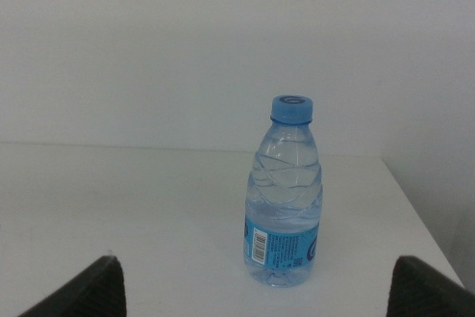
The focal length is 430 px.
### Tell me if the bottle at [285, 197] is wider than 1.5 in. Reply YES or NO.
YES.

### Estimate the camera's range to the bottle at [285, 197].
Roughly 14 in.

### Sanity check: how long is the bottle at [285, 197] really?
Probably 6 in.

